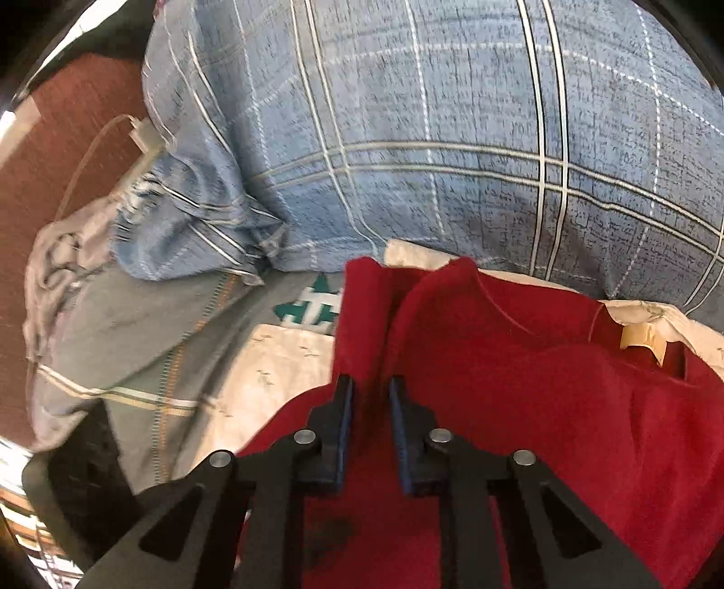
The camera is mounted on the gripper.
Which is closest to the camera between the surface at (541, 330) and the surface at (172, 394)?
surface at (541, 330)
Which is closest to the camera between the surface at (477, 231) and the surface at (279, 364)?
surface at (477, 231)
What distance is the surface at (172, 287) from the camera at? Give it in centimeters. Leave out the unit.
25.3
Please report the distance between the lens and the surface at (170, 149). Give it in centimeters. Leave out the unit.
25.4
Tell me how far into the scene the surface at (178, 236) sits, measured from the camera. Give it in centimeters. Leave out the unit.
25.1
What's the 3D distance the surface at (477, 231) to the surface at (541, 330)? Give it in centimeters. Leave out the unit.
8.3
